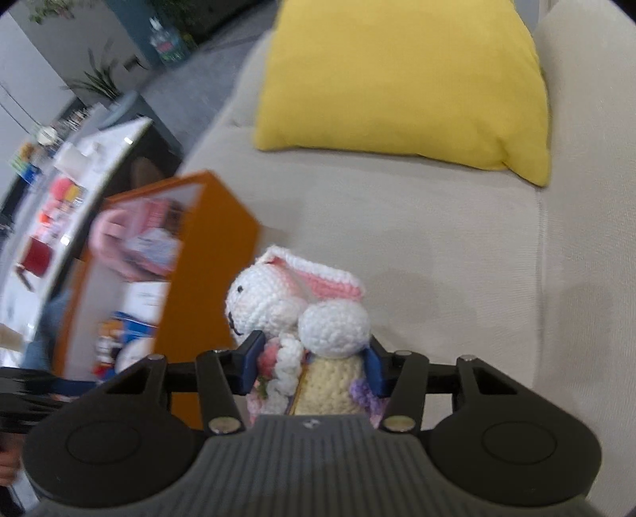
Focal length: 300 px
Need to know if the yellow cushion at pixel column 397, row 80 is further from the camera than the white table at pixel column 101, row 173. No.
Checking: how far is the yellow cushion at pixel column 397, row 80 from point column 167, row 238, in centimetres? 31.1 centimetres.
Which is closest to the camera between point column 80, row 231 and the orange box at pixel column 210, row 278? The orange box at pixel column 210, row 278.
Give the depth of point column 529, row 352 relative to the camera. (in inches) 9.2 inches.
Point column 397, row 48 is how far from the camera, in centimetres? 27.9 centimetres.
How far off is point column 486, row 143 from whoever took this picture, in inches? 11.2 inches.
